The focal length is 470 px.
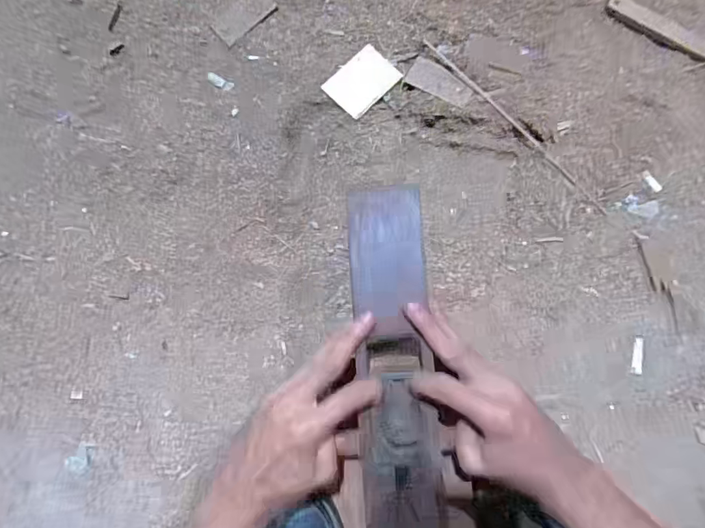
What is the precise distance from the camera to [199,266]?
0.528 m

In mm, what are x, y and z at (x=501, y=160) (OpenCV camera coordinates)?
(164, -113, 518)

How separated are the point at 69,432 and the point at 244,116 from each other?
39.1 cm

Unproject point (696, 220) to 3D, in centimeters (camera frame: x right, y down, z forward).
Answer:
(36.2, -4.6, 49.7)

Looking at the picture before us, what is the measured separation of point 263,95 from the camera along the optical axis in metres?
0.535

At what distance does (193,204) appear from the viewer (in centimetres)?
53.0

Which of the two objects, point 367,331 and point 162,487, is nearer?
point 367,331

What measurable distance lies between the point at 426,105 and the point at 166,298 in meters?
0.361

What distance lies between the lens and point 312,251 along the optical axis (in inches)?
20.56

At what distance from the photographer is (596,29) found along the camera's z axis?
0.521m

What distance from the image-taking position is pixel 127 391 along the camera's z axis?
1.666 ft

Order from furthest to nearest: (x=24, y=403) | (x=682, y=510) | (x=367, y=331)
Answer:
(x=24, y=403)
(x=682, y=510)
(x=367, y=331)

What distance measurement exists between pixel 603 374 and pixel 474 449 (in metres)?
0.211

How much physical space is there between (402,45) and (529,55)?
14.0cm

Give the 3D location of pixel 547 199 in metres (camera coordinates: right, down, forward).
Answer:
(0.210, -0.070, 0.507)

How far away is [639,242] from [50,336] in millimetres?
647

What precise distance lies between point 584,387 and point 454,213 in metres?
0.223

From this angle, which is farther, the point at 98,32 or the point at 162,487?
the point at 98,32

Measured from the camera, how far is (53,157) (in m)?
0.523

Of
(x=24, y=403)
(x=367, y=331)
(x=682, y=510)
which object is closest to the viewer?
(x=367, y=331)

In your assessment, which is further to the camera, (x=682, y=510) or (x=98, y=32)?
(x=98, y=32)

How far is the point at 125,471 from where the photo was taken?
48.9 cm

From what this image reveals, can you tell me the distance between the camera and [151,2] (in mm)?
543
